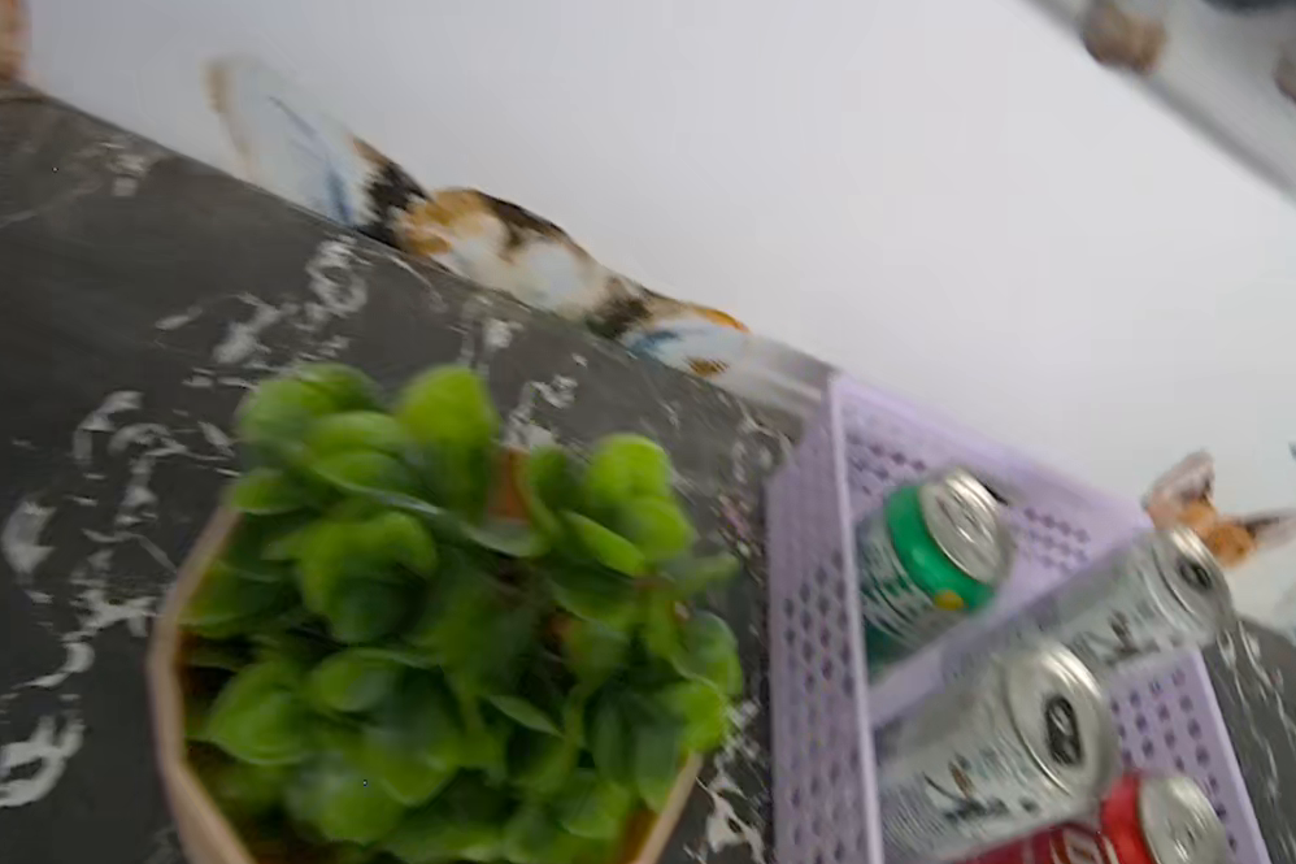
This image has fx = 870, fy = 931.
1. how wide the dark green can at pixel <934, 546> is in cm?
7.2 cm.
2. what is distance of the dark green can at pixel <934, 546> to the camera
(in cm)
37.6 cm.
